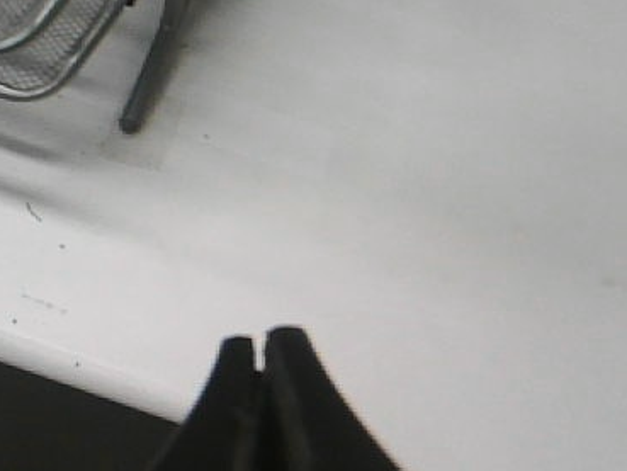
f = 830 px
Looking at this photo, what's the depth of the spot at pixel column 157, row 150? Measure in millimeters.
Its depth is about 390 millimeters.
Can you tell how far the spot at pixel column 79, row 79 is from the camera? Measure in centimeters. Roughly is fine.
That's 39 centimeters.
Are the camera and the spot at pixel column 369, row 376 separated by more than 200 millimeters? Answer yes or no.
yes
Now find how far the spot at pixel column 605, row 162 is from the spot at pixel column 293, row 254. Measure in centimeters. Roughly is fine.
Somewhere around 18 centimeters.
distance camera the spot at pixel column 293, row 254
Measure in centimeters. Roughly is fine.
Somewhere near 39 centimeters.
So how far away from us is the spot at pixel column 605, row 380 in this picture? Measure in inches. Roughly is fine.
The depth is 16 inches.
